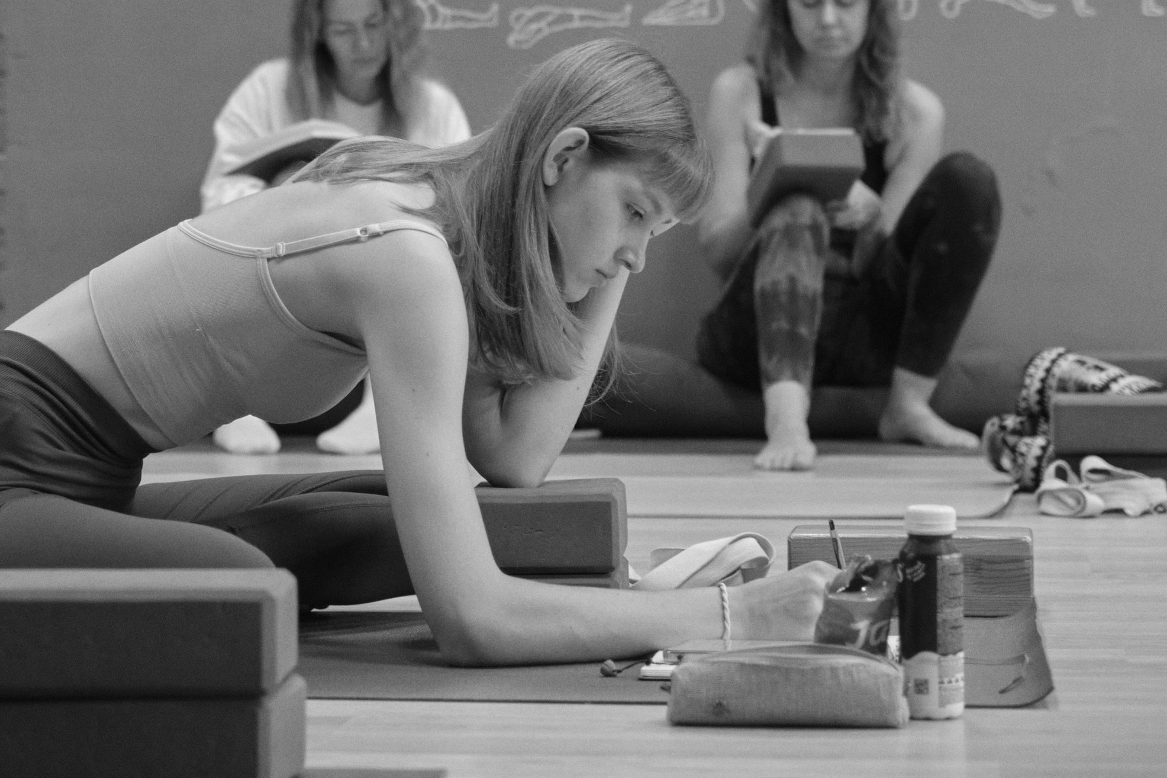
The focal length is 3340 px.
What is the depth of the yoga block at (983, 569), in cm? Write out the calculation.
Edge pixels: (786, 558), (1033, 576)
True size ≈ 23.9 cm
Apparent size = √((1033 - 786)² + (576 - 558)²) = 248 px
Depth = focal length × true size / apparent size = 3340 × 23.9 / 248 = 321.9 cm
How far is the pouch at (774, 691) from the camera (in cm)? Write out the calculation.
Edge pixels: (670, 683), (904, 686)
True size ≈ 18.3 cm
Apparent size = √((904 - 670)² + (686 - 683)²) = 234 px
Depth = focal length × true size / apparent size = 3340 × 18.3 / 234 = 261.2 cm
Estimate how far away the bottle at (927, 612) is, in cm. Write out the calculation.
Edge pixels: (929, 504), (932, 719)
True size ≈ 17.0 cm
Apparent size = √((932 - 929)² + (719 - 504)²) = 215 px
Depth = focal length × true size / apparent size = 3340 × 17.0 / 215 = 264.1 cm
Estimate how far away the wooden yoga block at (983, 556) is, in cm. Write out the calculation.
Edge pixels: (786, 558), (1033, 576)
True size ≈ 23.8 cm
Apparent size = √((1033 - 786)² + (576 - 558)²) = 248 px
Depth = focal length × true size / apparent size = 3340 × 23.8 / 248 = 320.5 cm
